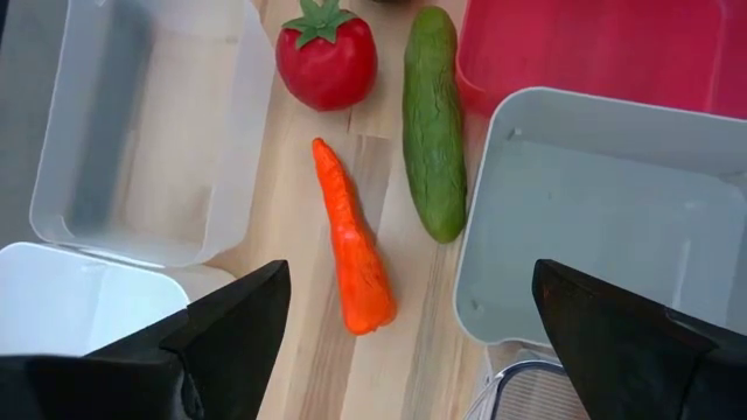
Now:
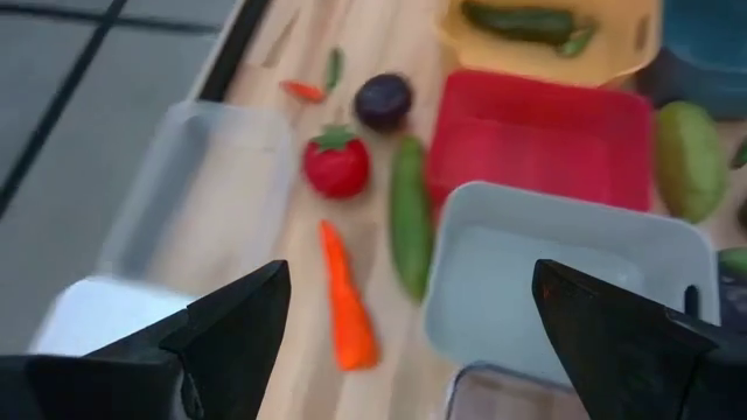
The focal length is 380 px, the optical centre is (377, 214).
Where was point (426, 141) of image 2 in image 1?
[455, 20]
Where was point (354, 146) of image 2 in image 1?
[350, 31]
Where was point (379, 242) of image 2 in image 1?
[393, 165]
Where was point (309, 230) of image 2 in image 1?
[301, 152]
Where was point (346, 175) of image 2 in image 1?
[342, 77]
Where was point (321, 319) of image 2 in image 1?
[325, 264]
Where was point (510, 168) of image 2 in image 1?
[575, 52]
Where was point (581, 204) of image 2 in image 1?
[701, 118]
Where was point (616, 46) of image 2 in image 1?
out of view
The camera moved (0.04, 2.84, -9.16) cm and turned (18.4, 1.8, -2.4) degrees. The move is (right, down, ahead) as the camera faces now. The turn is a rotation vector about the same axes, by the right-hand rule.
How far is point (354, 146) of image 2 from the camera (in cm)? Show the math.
In image 1: (350, 31)
Lens distortion: small
Without the rotation = (350, 31) rotated by (-18.4, -1.8, 2.4) degrees = (346, 164)
Parallax in y = 164 - 146 = 18 px
Pixels from centre = 164 - 214 = -50 px
Depth = (focal length * move down - pixels from centre * move ahead) / parallax = (380 * 2.84 - (-50) * (-9.16)) / 18 = (1079.2 - 458) / 18 = 621.2 / 18 = 34.5 cm
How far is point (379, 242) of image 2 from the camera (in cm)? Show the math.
In image 1: (393, 165)
Lens distortion: small
Without the rotation = (393, 165) rotated by (-18.4, -1.8, 2.4) degrees = (381, 289)
Parallax in y = 289 - 242 = 47 px
Pixels from centre = 289 - 214 = 75 px
Depth = (focal length * move down - pixels from centre * move ahead) / parallax = (380 * 2.84 - 75 * (-9.16)) / 47 = (1079.2 - (-687)) / 47 = 1766.2 / 47 = 37.6 cm
